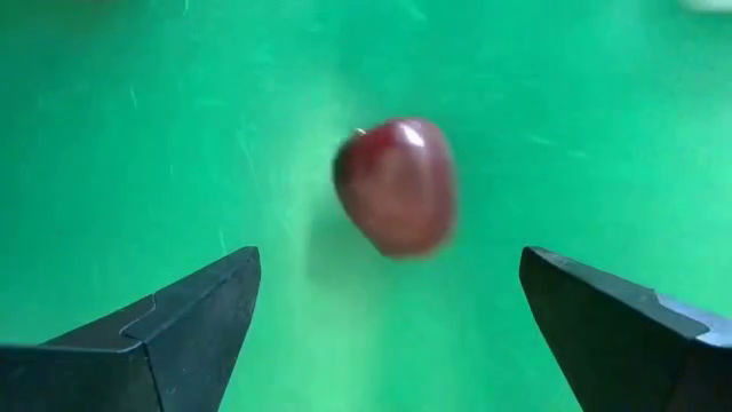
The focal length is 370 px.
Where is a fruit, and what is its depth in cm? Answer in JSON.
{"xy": [397, 184], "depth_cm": 17.9}
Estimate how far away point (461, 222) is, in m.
0.227
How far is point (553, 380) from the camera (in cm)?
22.8
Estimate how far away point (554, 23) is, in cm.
21.7
